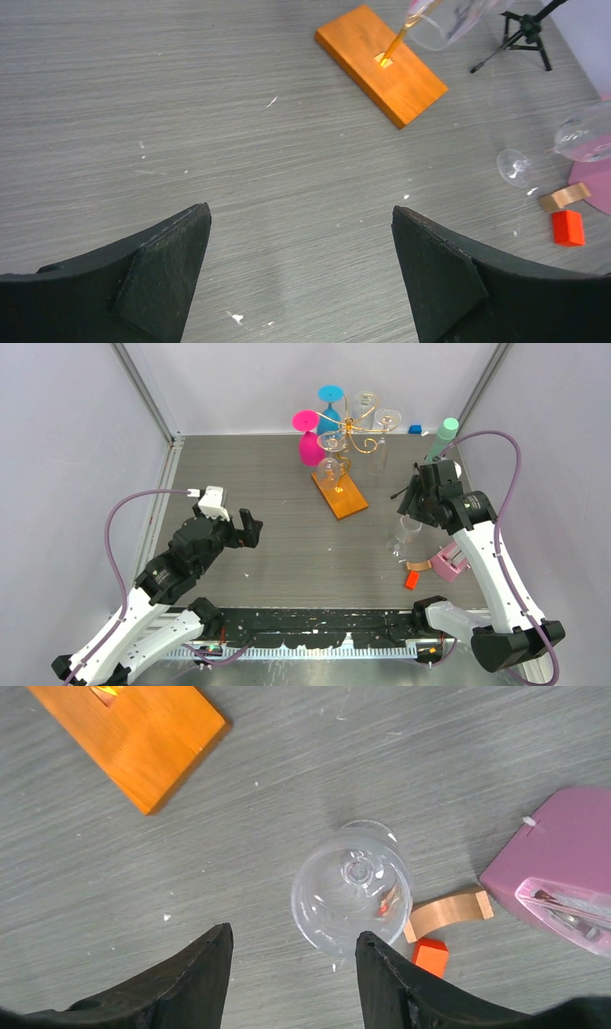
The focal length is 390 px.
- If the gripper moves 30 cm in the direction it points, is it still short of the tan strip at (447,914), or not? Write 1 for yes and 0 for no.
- 0
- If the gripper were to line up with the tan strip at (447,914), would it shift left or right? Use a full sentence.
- To center on the tan strip at (447,914), the arm must translate right.
